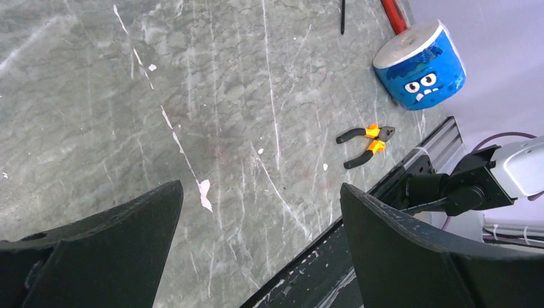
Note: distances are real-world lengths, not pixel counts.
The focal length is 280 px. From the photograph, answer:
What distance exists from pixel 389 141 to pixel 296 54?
0.232m

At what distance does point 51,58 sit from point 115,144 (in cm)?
8.2

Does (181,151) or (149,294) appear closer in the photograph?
(149,294)

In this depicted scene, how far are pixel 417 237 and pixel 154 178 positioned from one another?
0.231 meters

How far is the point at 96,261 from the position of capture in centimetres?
7.6

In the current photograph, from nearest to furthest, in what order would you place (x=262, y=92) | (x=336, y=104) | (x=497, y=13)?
1. (x=262, y=92)
2. (x=336, y=104)
3. (x=497, y=13)

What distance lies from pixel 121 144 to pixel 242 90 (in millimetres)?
143

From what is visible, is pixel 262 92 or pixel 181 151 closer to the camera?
pixel 181 151

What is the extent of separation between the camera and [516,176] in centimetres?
33.9

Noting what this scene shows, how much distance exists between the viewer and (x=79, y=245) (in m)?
0.069

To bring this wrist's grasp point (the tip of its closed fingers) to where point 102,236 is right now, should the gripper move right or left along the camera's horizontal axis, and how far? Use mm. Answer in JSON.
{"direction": "left", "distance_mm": 42}

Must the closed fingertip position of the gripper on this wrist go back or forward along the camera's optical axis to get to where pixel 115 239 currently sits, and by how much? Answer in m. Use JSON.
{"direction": "back", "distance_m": 0.064}

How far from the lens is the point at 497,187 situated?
35.6cm

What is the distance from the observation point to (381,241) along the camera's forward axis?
0.315ft

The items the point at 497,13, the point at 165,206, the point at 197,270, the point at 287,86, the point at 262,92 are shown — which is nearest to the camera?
the point at 165,206

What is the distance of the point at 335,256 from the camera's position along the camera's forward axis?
372 mm

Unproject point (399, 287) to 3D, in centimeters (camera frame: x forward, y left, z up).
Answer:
(8.3, -3.9, -4.0)

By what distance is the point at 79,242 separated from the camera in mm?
69

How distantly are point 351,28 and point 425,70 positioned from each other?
0.138 meters

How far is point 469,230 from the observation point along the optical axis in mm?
632

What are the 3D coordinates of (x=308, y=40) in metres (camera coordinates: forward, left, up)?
(0.399, -0.054, 0.166)

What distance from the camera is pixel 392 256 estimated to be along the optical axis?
3.43 inches

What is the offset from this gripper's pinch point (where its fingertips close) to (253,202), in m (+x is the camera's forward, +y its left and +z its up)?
(0.162, 0.014, -0.035)

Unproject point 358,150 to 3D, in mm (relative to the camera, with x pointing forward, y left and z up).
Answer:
(433, -137, 8)

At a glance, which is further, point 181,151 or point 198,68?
point 198,68

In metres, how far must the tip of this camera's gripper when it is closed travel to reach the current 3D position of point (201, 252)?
0.157

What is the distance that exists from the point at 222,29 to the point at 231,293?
29.0cm
